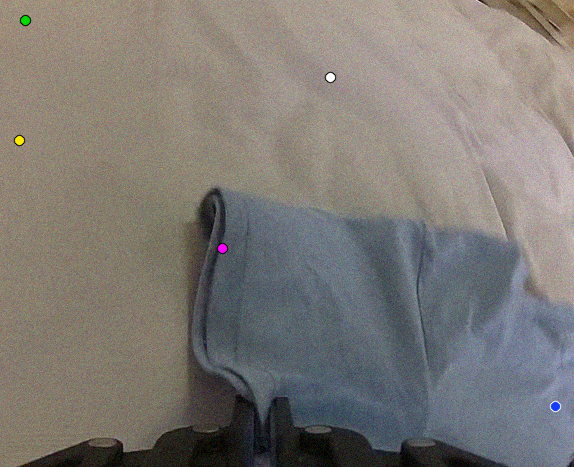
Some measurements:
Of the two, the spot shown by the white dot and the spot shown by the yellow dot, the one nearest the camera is the spot shown by the yellow dot.
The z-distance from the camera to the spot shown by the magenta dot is 21.1 cm.
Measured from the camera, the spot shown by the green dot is 23.7 cm away.
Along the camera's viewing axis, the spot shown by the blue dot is 31.8 cm out.
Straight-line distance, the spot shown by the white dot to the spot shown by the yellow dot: 28.0 cm.
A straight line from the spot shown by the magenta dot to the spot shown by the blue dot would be 29.3 cm long.
